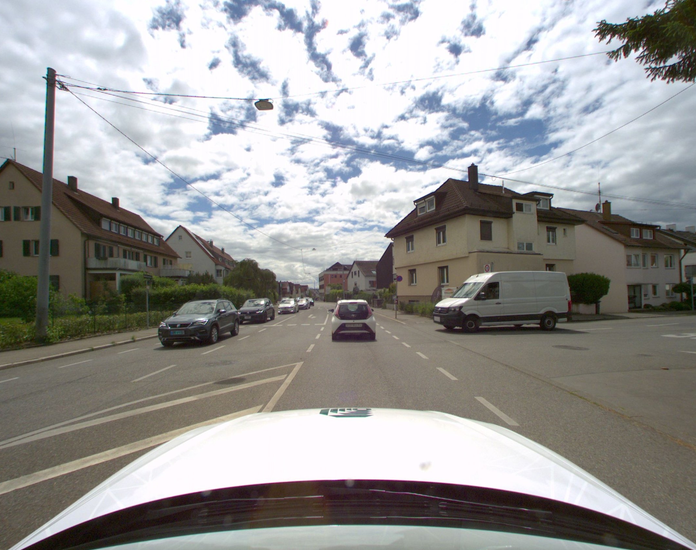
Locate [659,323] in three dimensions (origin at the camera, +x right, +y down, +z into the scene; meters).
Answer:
(17.02, 2.64, 17.59)

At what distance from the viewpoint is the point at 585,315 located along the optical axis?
862 inches

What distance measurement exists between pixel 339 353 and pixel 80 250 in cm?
2776

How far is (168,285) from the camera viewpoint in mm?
29895

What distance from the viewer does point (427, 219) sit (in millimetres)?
24356

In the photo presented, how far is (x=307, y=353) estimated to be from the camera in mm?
8136

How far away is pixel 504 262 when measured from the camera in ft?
70.6

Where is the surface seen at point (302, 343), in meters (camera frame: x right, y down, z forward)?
(-1.49, 2.23, 10.21)

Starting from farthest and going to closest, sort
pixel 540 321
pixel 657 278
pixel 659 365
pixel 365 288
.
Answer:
pixel 365 288
pixel 657 278
pixel 540 321
pixel 659 365

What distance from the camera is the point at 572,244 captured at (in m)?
25.6

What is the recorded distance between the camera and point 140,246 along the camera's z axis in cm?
3361

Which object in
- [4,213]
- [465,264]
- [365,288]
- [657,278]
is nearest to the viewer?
[465,264]

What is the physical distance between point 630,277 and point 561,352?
1076 inches

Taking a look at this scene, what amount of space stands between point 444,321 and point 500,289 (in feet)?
8.74

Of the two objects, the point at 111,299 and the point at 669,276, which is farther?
the point at 669,276

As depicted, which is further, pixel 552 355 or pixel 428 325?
pixel 428 325

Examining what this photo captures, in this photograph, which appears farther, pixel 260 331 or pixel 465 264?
pixel 465 264

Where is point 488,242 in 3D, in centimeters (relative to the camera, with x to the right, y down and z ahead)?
(961, -219, 2198)

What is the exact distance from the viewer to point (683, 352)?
26.7 feet

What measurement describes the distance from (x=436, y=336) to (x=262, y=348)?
253 inches

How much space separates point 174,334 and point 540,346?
1136cm

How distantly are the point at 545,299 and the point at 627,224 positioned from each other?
2424 cm

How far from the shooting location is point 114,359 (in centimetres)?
809
